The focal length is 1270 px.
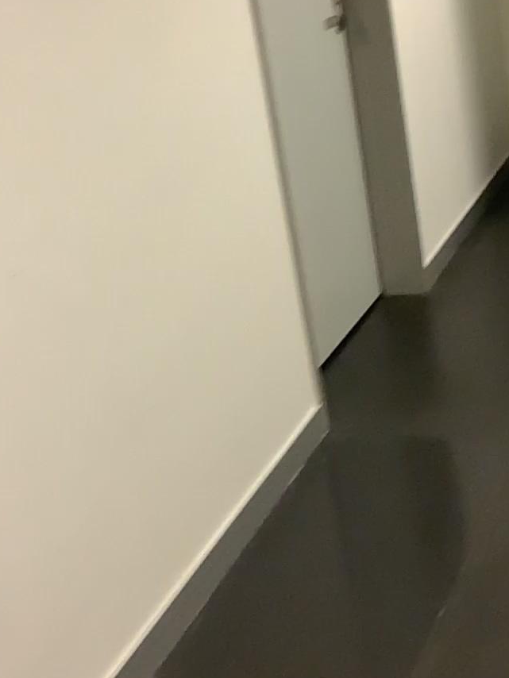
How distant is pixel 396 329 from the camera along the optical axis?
3982 mm

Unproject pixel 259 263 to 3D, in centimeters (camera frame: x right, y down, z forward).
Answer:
(1, -18, 307)

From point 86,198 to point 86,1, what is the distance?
1.19 ft

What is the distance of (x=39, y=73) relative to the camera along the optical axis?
7.09 ft

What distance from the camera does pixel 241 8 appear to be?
116 inches

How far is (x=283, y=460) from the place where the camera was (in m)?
3.15

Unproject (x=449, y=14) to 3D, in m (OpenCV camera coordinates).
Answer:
(0.73, -1.22, 4.67)

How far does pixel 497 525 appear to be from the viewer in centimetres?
274

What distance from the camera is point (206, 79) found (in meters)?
2.77

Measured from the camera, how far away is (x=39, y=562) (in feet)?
7.11

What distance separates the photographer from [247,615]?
8.46ft

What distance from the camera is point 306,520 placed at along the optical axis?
2.90m

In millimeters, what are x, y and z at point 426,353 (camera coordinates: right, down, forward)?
(512, 43, 3768)
